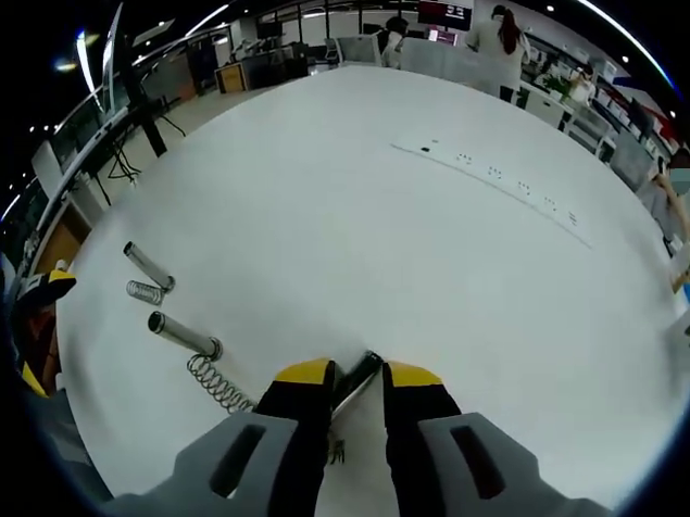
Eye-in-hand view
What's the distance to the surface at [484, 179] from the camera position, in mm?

220 millimetres

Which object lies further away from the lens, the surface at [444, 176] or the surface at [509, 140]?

The surface at [509, 140]

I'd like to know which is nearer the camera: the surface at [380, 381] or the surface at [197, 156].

The surface at [380, 381]

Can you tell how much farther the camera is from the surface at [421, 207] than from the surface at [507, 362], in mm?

80 millimetres

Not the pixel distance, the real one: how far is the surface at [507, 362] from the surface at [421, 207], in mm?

146 millimetres

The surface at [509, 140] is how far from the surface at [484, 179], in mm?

195 millimetres

